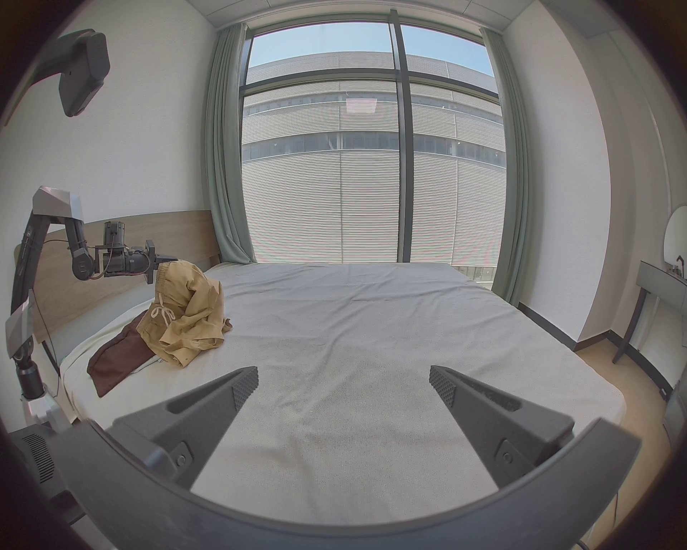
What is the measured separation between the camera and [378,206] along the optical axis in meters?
1.468

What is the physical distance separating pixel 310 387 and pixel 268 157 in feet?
5.481

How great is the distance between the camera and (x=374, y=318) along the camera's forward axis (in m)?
0.665

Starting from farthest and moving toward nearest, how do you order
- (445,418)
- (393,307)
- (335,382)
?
(393,307), (335,382), (445,418)

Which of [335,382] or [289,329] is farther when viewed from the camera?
[289,329]

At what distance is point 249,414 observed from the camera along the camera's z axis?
0.300 metres

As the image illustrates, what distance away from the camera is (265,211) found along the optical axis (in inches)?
57.53

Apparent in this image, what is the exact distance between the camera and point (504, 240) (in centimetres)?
124.9

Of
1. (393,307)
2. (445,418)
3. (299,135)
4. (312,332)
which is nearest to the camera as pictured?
(445,418)

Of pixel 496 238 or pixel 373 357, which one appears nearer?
pixel 373 357

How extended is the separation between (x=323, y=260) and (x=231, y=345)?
1.153 metres

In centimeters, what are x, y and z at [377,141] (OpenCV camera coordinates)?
(28.2, -109.6, 131.7)

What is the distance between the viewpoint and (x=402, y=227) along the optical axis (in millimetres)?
1411

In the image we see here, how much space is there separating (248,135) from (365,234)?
1362 millimetres

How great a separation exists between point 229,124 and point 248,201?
681 mm

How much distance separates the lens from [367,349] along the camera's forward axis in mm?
500

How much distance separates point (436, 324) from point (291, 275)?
89.1cm

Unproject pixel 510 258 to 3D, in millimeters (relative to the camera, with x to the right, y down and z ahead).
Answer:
(1418, -140, 1238)

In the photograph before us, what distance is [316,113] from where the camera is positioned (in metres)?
1.243

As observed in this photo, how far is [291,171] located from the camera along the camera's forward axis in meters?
1.381

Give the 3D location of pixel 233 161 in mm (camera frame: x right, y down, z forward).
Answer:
(-870, -900, 1199)

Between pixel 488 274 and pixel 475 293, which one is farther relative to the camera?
pixel 488 274

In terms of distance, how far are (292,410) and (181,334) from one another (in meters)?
0.414
